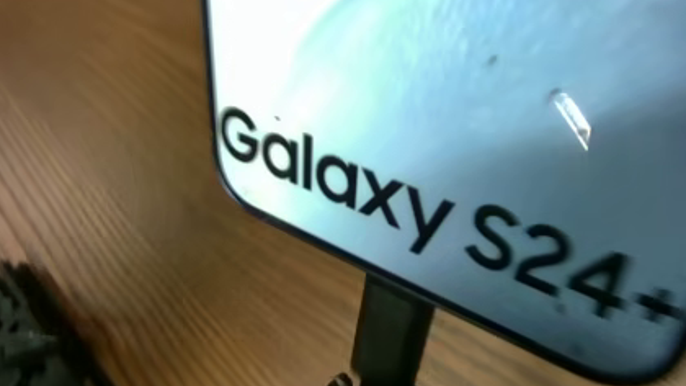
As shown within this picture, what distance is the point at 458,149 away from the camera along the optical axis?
0.205 feet

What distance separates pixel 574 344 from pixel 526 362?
0.207 m

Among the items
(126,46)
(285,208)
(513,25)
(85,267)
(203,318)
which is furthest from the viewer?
(126,46)

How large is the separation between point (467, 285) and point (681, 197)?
0.091 feet

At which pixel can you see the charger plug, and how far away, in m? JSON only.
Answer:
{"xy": [392, 324], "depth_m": 0.083}

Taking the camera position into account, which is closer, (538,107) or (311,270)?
(538,107)

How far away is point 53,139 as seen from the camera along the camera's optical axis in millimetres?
440

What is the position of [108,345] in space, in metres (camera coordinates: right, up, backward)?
(-0.157, -0.103, -0.365)

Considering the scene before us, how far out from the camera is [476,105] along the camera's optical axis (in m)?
0.059

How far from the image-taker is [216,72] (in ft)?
0.263

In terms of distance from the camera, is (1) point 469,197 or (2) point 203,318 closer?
(1) point 469,197

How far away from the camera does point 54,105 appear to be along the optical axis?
0.450 m

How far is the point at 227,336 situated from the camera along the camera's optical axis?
1.074 feet

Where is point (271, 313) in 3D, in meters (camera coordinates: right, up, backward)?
(-0.042, -0.072, -0.318)

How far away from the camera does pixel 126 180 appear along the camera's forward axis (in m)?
0.395

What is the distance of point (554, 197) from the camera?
5.8 cm

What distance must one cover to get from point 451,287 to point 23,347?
14.58 inches

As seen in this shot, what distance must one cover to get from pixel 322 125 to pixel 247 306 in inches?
10.65
